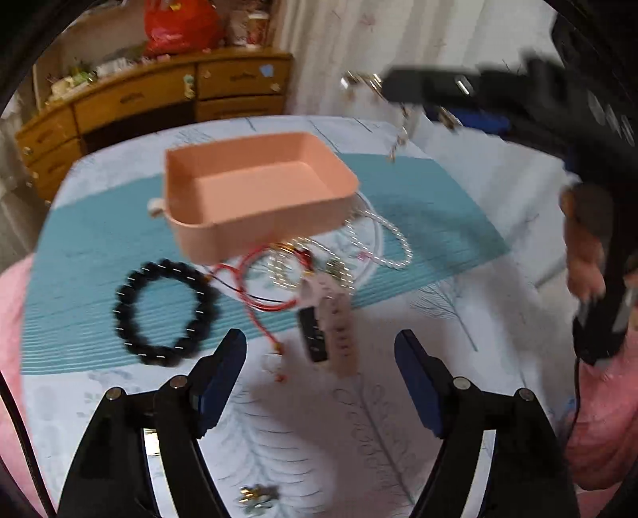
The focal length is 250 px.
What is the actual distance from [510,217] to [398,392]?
0.35 metres

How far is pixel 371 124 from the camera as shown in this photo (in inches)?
17.84

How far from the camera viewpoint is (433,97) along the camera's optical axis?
7.0 centimetres

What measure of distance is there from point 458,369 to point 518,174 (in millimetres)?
319

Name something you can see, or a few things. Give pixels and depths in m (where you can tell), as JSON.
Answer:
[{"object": "small gold trinket", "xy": [255, 494]}, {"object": "comb", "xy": [375, 86]}, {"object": "red cord bracelet", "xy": [259, 287]}, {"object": "pearl necklace", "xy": [387, 247]}, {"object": "table", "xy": [459, 319], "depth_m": 0.223}, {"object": "black bead bracelet", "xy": [166, 311]}]

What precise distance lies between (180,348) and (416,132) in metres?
0.60

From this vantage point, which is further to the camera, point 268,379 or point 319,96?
point 319,96

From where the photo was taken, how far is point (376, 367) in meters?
0.18

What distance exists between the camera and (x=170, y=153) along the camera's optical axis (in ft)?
0.66

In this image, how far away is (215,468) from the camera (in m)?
0.12

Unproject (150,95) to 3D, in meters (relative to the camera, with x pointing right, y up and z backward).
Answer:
(-0.576, 0.603, -0.531)

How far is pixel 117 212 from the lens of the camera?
208mm

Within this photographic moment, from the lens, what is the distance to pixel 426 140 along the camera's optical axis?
1.411 feet

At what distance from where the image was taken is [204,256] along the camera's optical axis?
18.2cm

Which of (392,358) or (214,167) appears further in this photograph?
(214,167)

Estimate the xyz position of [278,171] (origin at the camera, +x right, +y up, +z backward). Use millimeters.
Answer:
(-48, 122, -284)

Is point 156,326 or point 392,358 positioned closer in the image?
point 156,326

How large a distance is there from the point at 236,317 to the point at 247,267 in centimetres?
4.7
